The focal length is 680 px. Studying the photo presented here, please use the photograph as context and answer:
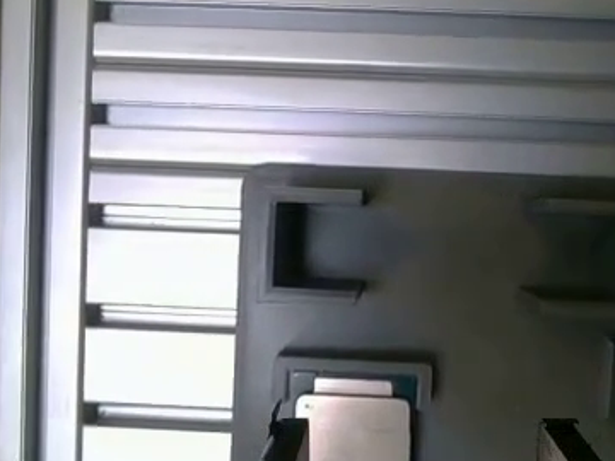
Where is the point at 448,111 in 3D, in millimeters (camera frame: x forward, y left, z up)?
(258, -55, 46)

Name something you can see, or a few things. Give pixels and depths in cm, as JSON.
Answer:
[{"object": "cpu", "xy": [351, 455], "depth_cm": 24.3}]

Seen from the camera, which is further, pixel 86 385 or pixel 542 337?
pixel 86 385

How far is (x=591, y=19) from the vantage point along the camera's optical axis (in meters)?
0.250

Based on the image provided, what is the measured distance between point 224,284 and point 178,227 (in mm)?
29

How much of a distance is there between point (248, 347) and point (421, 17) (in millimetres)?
143

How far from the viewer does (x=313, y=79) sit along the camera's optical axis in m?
0.263

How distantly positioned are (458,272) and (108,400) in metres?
0.147

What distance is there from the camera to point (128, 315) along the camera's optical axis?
276mm

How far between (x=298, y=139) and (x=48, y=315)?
12.1 cm

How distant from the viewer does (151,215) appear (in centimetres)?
27.3

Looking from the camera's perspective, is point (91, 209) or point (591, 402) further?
point (91, 209)

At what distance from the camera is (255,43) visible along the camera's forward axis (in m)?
0.265

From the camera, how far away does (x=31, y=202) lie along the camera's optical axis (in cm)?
27.6

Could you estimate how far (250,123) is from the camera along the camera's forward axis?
26.7 cm

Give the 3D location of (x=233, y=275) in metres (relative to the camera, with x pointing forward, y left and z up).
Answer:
(0.268, 0.029, -0.018)

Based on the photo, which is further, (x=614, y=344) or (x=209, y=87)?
(x=209, y=87)

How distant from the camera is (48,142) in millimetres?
276
